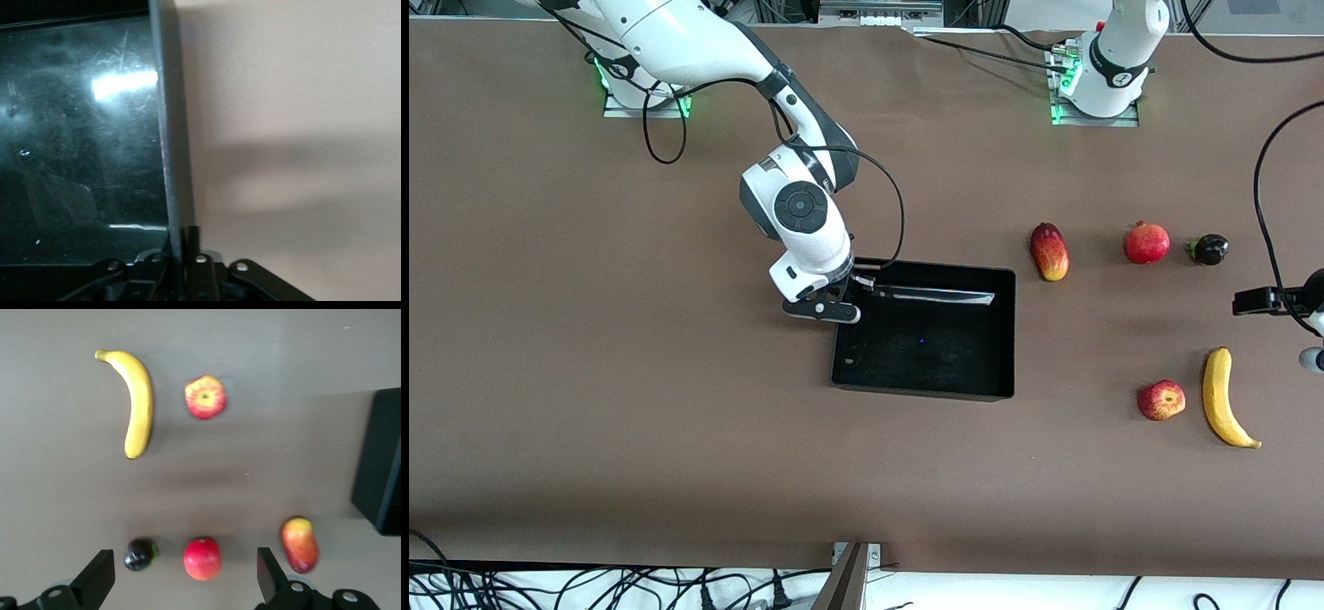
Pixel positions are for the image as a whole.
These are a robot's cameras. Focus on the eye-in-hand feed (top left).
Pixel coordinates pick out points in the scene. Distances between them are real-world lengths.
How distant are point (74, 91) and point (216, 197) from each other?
0.151 m

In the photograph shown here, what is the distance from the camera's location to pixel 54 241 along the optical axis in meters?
0.231

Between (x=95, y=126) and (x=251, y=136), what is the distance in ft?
0.436

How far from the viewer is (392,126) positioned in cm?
19.1

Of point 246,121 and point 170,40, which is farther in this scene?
point 246,121

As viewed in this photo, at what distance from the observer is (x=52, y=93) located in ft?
0.690

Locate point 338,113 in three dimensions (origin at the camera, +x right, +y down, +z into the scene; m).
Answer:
(0.110, -0.030, 0.194)

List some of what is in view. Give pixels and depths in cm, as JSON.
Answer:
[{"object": "thin wall", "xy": [171, 126], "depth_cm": 11.9}]

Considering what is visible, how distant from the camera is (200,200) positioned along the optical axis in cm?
21.4

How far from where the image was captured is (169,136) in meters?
0.113

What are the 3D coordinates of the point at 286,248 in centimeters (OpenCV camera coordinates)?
(7.4, 8.6, 21.1)

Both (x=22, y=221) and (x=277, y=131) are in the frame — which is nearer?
(x=277, y=131)

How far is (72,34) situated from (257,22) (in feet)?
0.494

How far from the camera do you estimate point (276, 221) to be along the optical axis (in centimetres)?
20.9

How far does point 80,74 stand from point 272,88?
0.524 feet

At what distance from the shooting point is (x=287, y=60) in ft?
0.635

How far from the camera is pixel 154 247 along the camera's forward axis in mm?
217

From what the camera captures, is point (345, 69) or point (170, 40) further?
point (345, 69)
